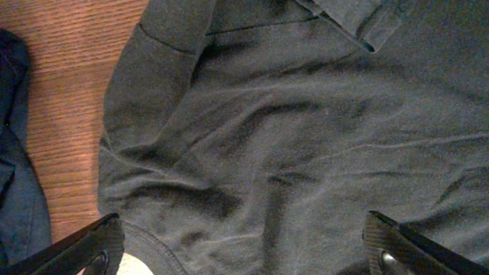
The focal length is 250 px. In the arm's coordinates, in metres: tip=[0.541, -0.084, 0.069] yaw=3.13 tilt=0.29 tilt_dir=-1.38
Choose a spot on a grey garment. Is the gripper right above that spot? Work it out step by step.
Grey garment: pixel (280, 132)
Going straight down, the gripper lands at: (250, 168)
Error right in the image: about 0.020 m
Error up in the image: about 0.025 m
Image right, in the arm's axes = (cos(yaw), sin(yaw)) = (cos(3.13), sin(3.13)) = (-1.000, 0.012)
Image up, in the arm's axes = (-sin(yaw), cos(yaw)) = (-0.012, -1.000)
Move = error right * image right + error up * image up = 0.020 * (-1.000, 0.012) + 0.025 * (-0.012, -1.000) = (-0.020, -0.025) m
Target = tip + move = (0.541, -0.084) + (-0.020, -0.025) = (0.521, -0.109) m
Length of the move = sqrt((-0.020)^2 + (-0.025)^2) = 0.032 m
Lined up (within 0.02 m)? 0.032 >= 0.02, so no
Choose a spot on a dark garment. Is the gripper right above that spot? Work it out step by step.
Dark garment: pixel (24, 215)
Going straight down, the gripper lands at: (250, 168)
Error right in the image: about -0.155 m
Error up in the image: about -0.033 m
Image right, in the arm's axes = (cos(yaw), sin(yaw)) = (cos(3.13), sin(3.13)) = (-1.000, 0.012)
Image up, in the arm's axes = (-sin(yaw), cos(yaw)) = (-0.012, -1.000)
Move = error right * image right + error up * image up = -0.155 * (-1.000, 0.012) + (-0.033) * (-0.012, -1.000) = (0.155, 0.031) m
Target = tip + move = (0.541, -0.084) + (0.155, 0.031) = (0.696, -0.053) m
Length of the move = sqrt(0.155^2 + 0.031^2) = 0.158 m
Lined up (within 0.02 m)? 0.158 >= 0.02, so no
